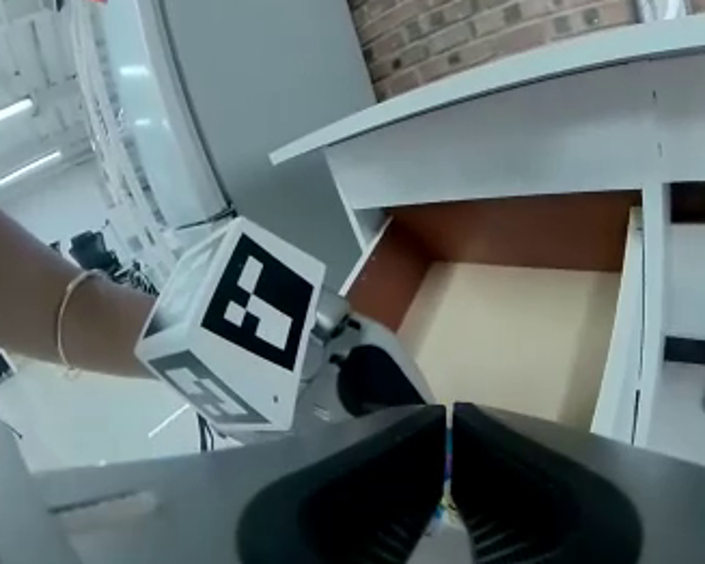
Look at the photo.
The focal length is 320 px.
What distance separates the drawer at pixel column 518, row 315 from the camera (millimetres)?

approx. 315 mm

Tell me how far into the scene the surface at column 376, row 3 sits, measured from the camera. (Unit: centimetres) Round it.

approx. 74 cm

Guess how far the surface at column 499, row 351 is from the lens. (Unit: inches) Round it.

approx. 12 in

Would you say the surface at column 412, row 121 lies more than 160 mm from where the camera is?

yes

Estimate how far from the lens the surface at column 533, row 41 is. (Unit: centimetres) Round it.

approx. 51 cm

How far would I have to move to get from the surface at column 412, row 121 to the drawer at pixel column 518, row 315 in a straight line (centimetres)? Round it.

approx. 23 cm

